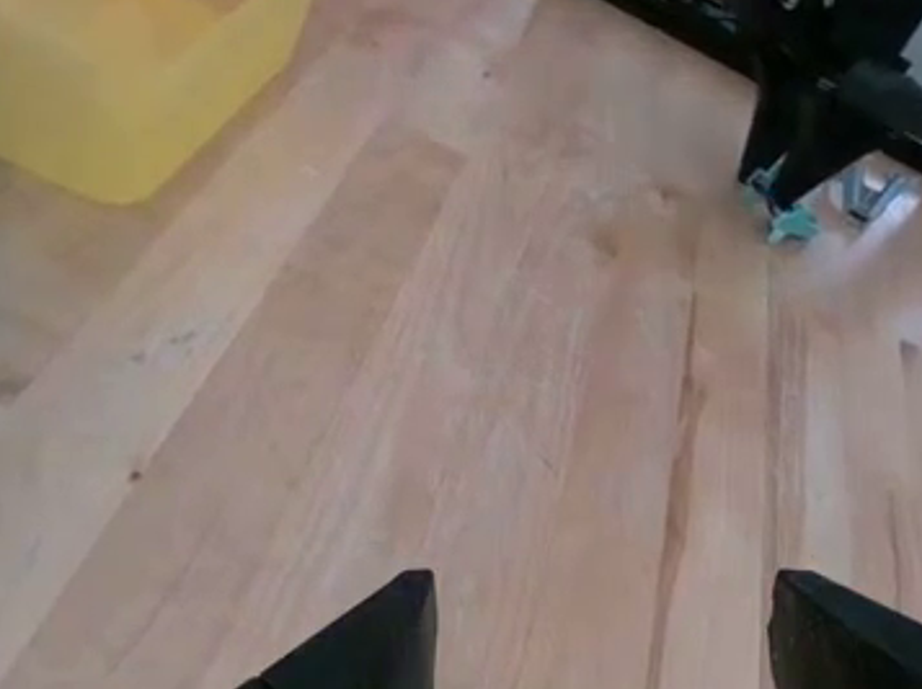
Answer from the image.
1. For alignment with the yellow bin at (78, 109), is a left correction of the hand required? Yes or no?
yes
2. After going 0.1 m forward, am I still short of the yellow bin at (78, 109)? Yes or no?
yes
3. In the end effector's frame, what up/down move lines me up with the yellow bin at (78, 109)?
up 0.069 m
